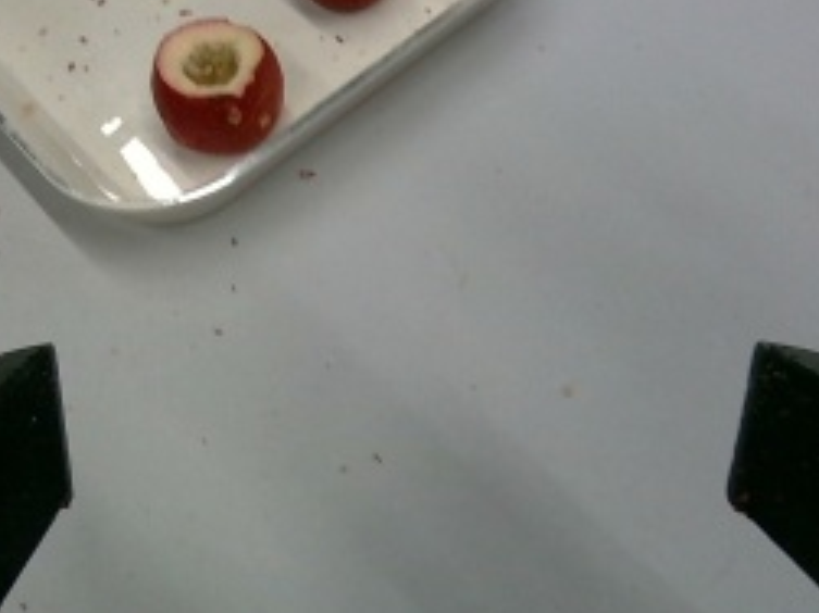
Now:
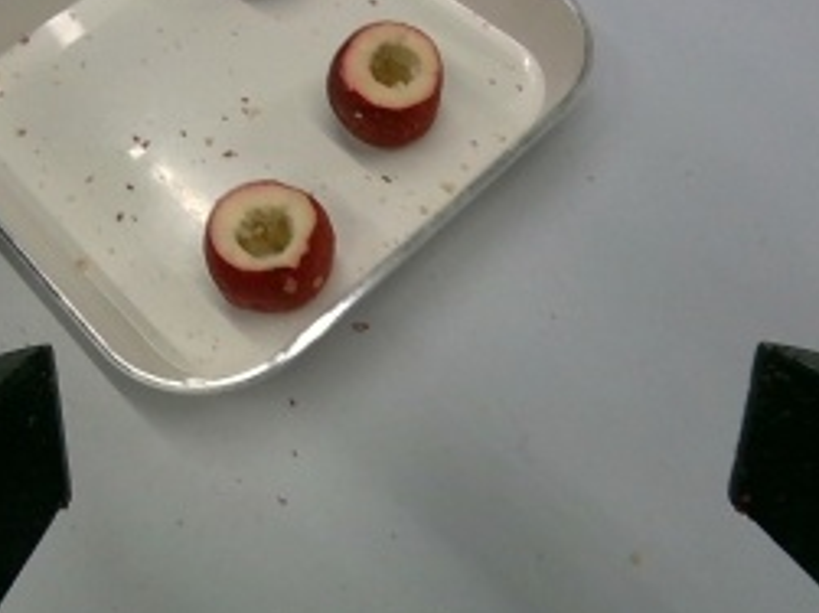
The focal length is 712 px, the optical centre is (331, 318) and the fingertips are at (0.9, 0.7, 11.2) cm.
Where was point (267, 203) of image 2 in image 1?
[216, 39]
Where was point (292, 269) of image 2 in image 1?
[236, 97]
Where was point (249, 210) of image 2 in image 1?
[198, 44]
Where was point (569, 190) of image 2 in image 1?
[519, 59]
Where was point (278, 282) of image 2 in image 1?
[223, 111]
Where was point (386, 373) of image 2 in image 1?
[329, 215]
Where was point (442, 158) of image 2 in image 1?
[395, 22]
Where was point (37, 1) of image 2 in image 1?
out of view
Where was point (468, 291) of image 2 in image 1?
[414, 144]
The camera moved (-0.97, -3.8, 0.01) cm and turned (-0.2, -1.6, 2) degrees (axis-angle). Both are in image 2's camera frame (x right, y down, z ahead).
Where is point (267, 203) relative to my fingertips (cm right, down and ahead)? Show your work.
Match in image 1: (216, 39)
Lens distortion: small
With the camera's turn undone = (216, 39) rotated by (0.2, 1.6, -2) degrees = (227, 41)
Parallax in y = 41 - 203 = -162 px
Pixels from centre = 41 - 318 = -277 px
Depth = (focal length × move down - pixels from centre × move ahead) / parallax = (712 × (-3.8) - (-277) × 0.01) / (-162) = (-2705.6 - (-2.77)) / (-162) = -2702.83 / (-162) = 16.7 cm
Right of the camera = (x - centre x) × depth / focal length = (267 - 331) × 16.7 / 712 = -1.5 cm
Down from the camera = (y - centre y) × depth / focal length = (203 - 318) × 16.7 / 712 = -2.7 cm
From the fingertips = (right, down, depth) - fingertips = (-1.5, -2.7, 16.7) - (0.9, 0.7, 11.2) = (-2.4, -3.4, 5.5) cm
Between the fingers? no
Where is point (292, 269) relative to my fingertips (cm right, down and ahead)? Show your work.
Match in image 1: (236, 97)
Lens distortion: small
With the camera's turn undone = (236, 97) rotated by (0.2, 1.6, -2) degrees = (248, 98)
Parallax in y = 98 - 269 = -171 px
Pixels from centre = 98 - 318 = -220 px
Depth = (focal length × move down - pixels from centre × move ahead) / parallax = (712 × (-3.8) - (-220) × 0.01) / (-171) = (-2705.6 - (-2.2)) / (-171) = -2703.4 / (-171) = 15.8 cm
Right of the camera = (x - centre x) × depth / focal length = (292 - 331) × 15.8 / 712 = -0.9 cm
Down from the camera = (y - centre y) × depth / focal length = (269 - 318) × 15.8 / 712 = -1.1 cm
From the fingertips = (right, down, depth) - fingertips = (-0.9, -1.1, 15.8) - (0.9, 0.7, 11.2) = (-1.8, -1.8, 4.6) cm
Between the fingers? no
